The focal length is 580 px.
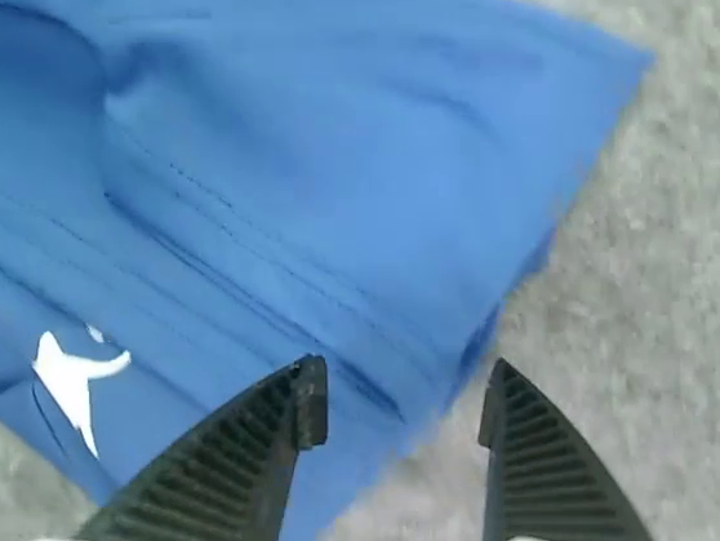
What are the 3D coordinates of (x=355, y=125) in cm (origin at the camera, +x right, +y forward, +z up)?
(-0.1, 15.6, 3.9)

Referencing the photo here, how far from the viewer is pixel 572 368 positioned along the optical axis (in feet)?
0.633

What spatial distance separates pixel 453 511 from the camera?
8.09 inches

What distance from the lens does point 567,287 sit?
18.6 cm

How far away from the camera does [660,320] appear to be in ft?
0.622

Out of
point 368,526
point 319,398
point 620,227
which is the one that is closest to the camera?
point 319,398

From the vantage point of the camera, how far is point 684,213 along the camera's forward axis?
181 mm

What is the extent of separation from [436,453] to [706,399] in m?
0.094

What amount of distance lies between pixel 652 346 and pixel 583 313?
0.027 meters

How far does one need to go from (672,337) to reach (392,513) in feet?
0.369

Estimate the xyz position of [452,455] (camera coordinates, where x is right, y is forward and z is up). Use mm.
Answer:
(32, 200, -64)

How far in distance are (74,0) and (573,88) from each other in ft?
0.447

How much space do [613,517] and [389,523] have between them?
0.138 meters

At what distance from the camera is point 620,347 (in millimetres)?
191

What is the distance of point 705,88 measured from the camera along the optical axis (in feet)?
0.562

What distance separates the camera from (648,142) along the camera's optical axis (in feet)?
0.574

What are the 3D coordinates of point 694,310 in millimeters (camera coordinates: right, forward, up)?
(109, 189, -13)

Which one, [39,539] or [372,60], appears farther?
[39,539]

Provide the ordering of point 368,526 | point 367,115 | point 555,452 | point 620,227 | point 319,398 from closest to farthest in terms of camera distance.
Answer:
point 555,452
point 319,398
point 367,115
point 620,227
point 368,526

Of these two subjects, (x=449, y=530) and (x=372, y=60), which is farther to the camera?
(x=449, y=530)

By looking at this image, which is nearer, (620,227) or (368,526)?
(620,227)

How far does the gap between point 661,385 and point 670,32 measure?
111 millimetres

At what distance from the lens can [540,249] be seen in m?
0.182
